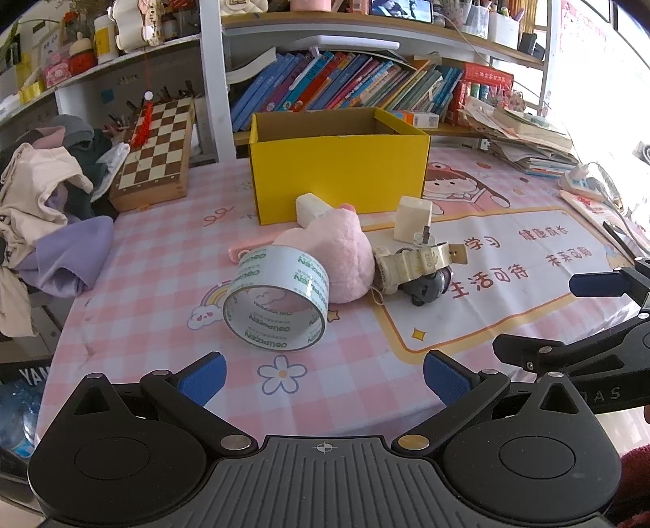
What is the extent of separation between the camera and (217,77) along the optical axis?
489 millimetres

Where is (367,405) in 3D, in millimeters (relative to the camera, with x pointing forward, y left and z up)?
(221, -32, -98)

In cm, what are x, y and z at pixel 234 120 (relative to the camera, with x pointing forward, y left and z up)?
(64.0, 22.2, 38.7)

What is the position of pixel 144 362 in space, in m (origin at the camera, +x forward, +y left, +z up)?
(0.244, 0.173, -0.079)

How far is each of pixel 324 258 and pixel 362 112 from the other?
39.9cm

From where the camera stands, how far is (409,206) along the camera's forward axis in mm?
346

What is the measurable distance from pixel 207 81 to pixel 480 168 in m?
0.630

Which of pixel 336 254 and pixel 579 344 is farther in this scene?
pixel 336 254

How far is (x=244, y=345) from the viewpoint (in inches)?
10.39

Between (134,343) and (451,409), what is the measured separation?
29.7cm

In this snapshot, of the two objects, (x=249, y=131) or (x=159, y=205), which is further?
(x=249, y=131)

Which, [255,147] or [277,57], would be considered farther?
[277,57]

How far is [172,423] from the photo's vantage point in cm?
7.0

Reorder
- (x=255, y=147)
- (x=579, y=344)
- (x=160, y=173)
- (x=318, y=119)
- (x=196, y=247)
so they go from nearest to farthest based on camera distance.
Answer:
1. (x=579, y=344)
2. (x=255, y=147)
3. (x=196, y=247)
4. (x=160, y=173)
5. (x=318, y=119)

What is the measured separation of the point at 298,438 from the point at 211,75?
0.656 m

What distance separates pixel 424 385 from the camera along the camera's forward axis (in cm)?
23.2

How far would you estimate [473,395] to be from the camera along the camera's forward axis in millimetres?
77

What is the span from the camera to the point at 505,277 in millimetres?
329

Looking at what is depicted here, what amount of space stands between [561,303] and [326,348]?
0.975 feet

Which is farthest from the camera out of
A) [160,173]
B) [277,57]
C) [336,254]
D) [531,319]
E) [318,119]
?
[277,57]

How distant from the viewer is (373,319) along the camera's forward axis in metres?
0.286

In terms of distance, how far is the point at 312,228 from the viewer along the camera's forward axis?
0.915 feet

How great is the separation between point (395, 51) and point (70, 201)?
906 millimetres
